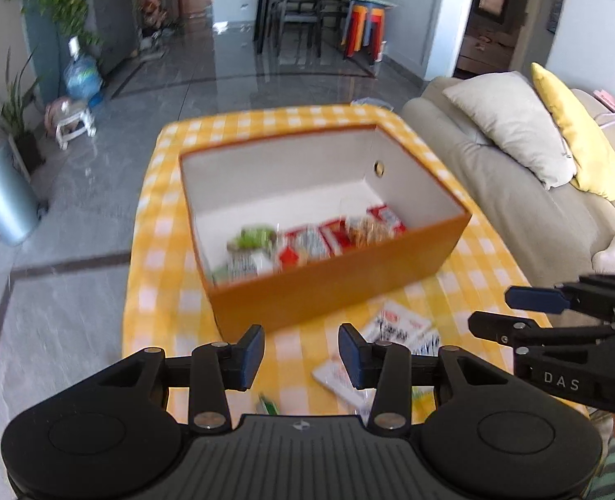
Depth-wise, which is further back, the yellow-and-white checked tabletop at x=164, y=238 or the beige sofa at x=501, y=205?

The more distant is the beige sofa.

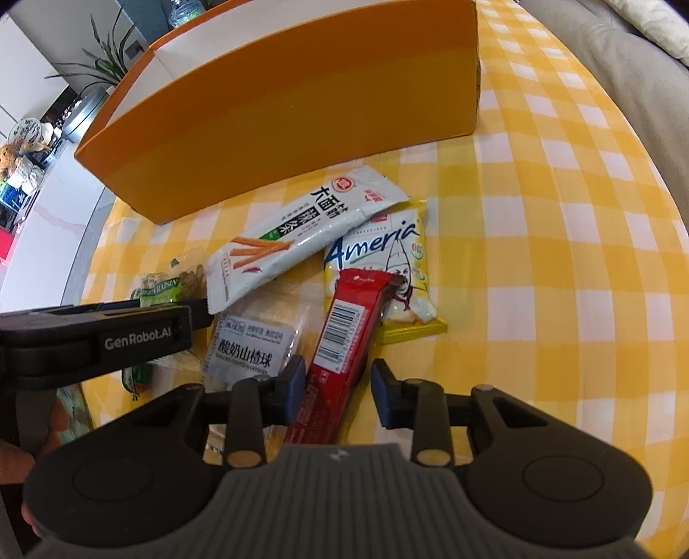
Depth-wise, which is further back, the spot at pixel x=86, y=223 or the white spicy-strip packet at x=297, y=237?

The more distant is the spot at pixel x=86, y=223.

